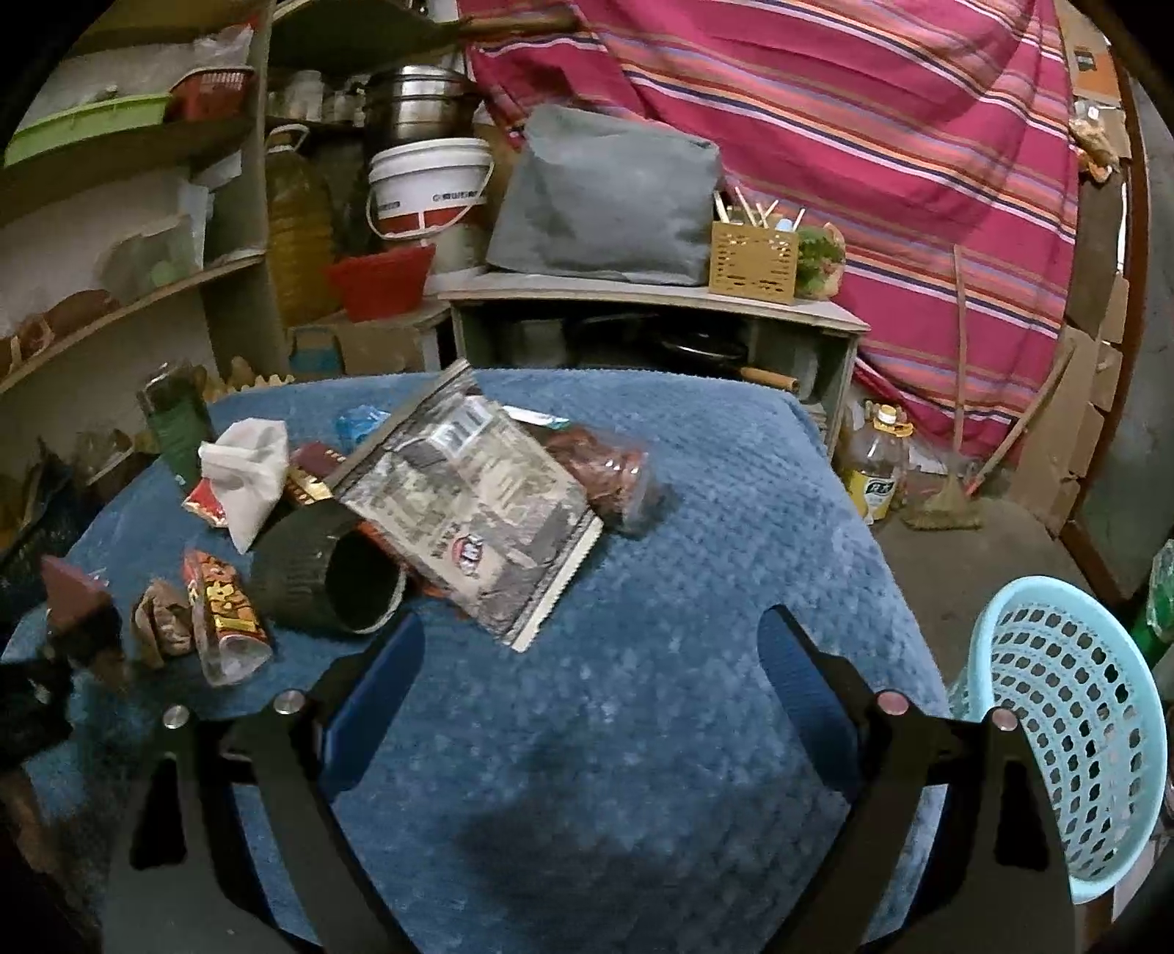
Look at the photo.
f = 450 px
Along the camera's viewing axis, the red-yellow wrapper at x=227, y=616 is 17.6 centimeters out.
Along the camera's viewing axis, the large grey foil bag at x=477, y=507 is 21.5 centimeters out.
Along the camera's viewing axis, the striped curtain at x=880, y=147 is 71.1 centimeters out.
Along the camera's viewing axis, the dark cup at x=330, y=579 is 18.0 centimeters out.
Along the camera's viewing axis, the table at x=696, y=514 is 28.2 centimeters out.
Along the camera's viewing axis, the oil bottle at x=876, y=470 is 94.3 centimeters out.
